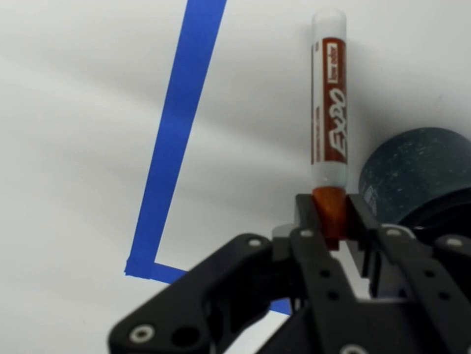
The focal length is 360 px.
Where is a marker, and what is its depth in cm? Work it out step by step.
Position in the image: (330, 18)
Edge pixels: (311, 128), (346, 128)
Apparent size = 346 - 311 = 35 px
True size ≈ 1.7 cm
Depth = focal length × true size / apparent size = 360 × 1.7 / 35 = 17.5 cm
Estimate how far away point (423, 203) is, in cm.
19.3
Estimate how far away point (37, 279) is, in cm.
35.9
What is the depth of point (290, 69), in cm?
24.8
